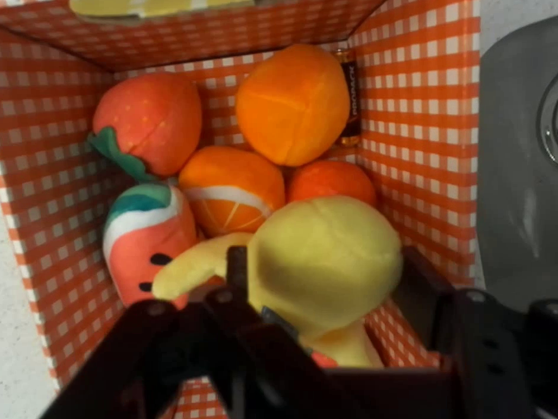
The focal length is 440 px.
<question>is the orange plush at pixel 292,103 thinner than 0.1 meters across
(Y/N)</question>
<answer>Y</answer>
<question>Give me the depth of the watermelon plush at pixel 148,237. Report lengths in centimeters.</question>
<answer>about 18.7 centimeters</answer>
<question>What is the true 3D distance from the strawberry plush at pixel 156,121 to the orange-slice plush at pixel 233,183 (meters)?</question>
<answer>about 0.045 meters</answer>
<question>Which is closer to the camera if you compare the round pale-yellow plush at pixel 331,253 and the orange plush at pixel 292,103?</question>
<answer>the round pale-yellow plush</answer>
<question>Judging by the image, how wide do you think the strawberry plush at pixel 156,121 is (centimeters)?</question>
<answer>about 4.6 centimeters</answer>
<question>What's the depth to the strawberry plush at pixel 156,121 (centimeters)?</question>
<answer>about 19.5 centimeters</answer>
